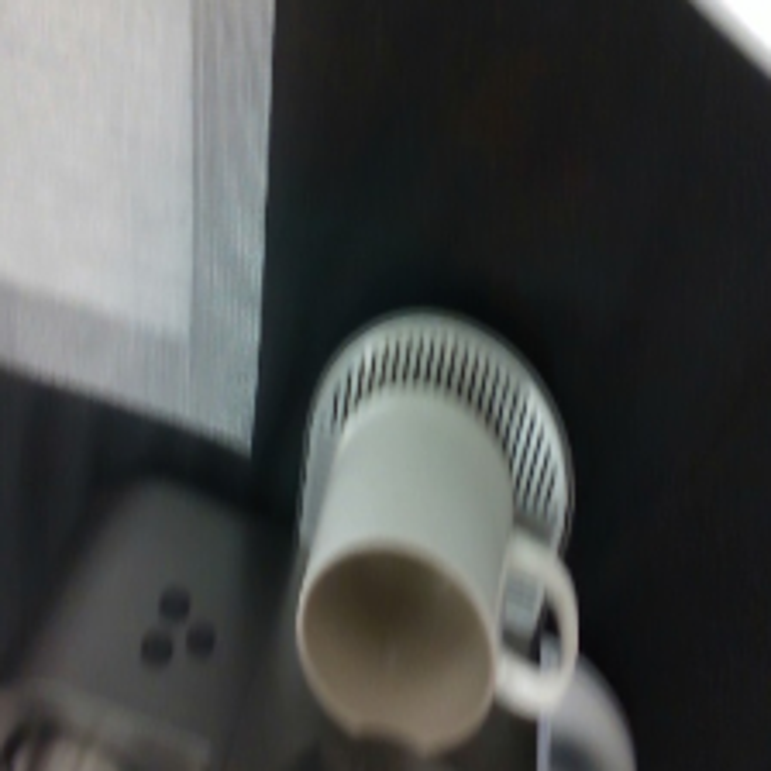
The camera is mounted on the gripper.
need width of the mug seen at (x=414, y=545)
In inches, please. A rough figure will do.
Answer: 4 in
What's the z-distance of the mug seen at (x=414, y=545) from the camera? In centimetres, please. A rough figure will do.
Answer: 37 cm
